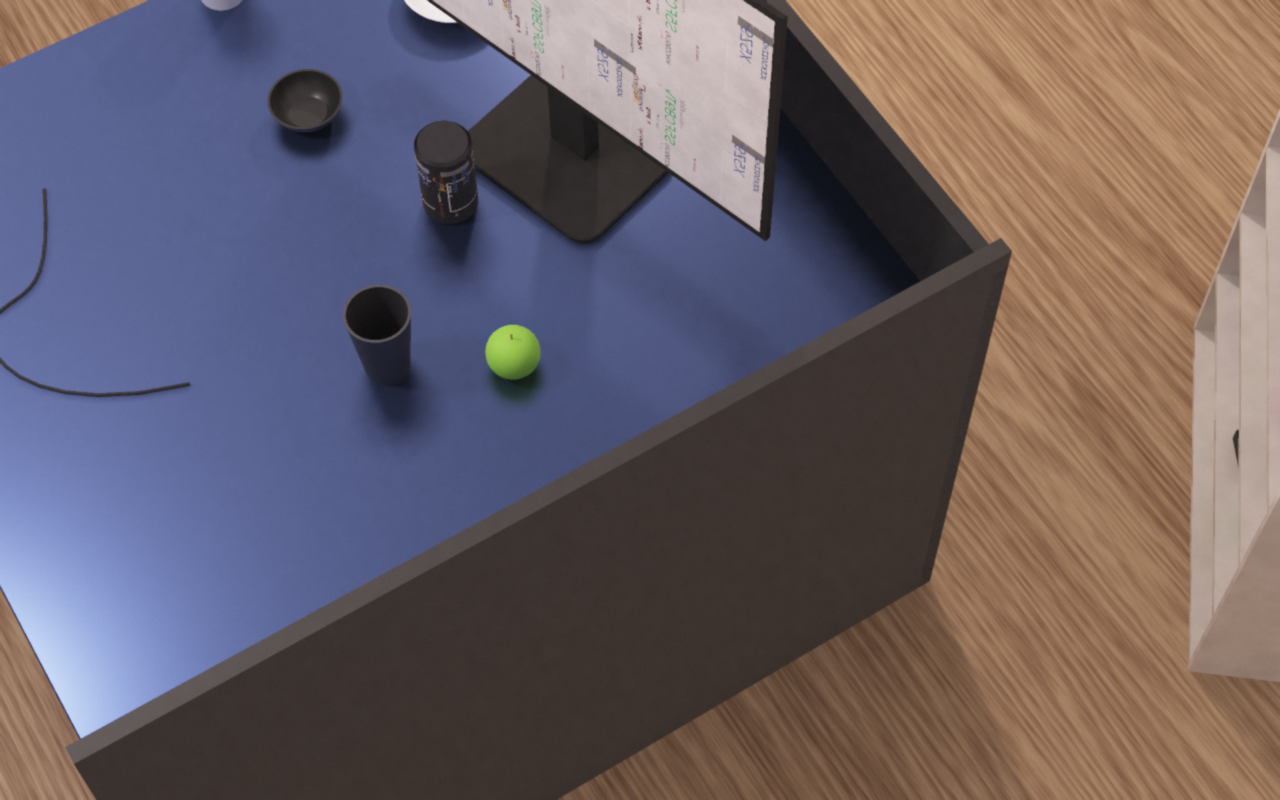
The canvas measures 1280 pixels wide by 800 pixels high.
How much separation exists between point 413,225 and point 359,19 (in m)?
0.320

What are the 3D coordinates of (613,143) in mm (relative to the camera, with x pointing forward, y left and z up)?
(2703, 32, 307)

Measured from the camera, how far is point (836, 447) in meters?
2.568

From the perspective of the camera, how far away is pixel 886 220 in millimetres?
2619

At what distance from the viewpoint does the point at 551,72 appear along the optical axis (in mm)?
2569

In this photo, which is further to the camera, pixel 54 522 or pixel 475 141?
pixel 475 141

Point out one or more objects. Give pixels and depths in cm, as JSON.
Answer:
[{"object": "can", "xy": [446, 172], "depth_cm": 256.3}]

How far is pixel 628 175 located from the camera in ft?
8.792

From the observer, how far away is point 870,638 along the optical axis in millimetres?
3092

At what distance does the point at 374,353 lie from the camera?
8.118 ft

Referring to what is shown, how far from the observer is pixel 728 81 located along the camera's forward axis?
7.579 feet

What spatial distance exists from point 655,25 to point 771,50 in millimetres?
172

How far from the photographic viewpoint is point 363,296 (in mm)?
2489

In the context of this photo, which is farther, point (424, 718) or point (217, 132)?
point (217, 132)

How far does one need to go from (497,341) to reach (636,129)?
28.3 centimetres

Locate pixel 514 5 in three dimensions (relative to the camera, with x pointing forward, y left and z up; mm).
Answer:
(2519, 140, 440)

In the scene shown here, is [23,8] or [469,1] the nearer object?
[469,1]

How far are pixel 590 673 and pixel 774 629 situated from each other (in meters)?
0.337
